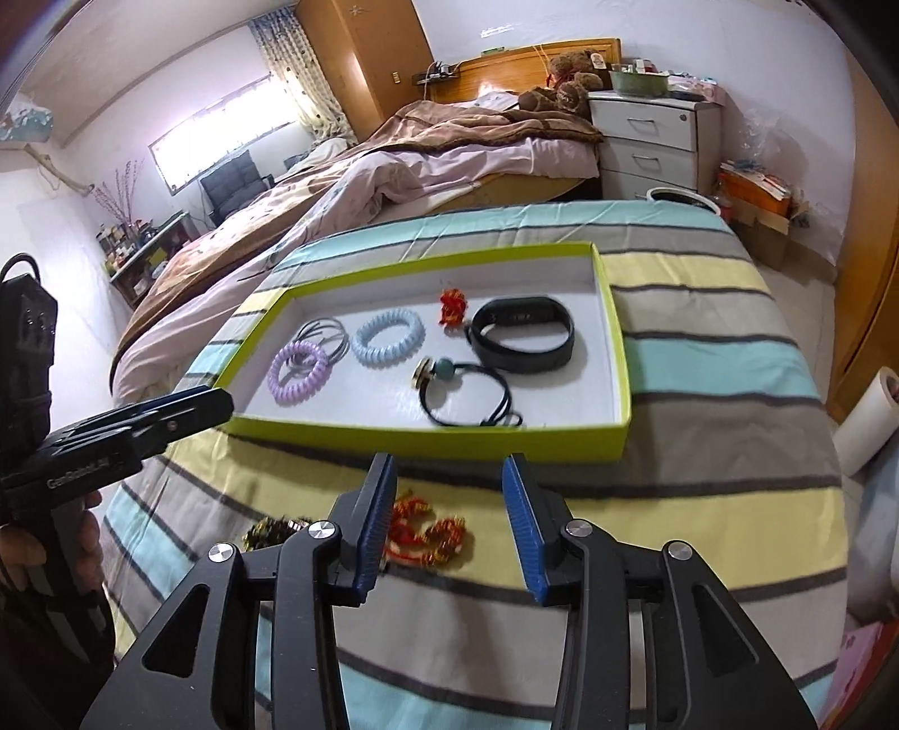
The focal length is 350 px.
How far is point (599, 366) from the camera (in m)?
0.18
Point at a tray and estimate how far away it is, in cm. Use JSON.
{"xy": [576, 409], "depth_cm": 17.1}
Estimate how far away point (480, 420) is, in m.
0.18
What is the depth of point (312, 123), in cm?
209.2
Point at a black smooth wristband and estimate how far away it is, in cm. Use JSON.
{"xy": [520, 310], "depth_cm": 21.3}
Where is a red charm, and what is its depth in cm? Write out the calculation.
Position in the image: (454, 302)
Opposite edges: (452, 327), (454, 288)
Apparent size = √((454 − 452)² + (327 − 288)²) = 39 px
True size ≈ 2.7 cm
Depth = focal length × true size / apparent size = 350 × 2.7 / 39 = 24.2 cm
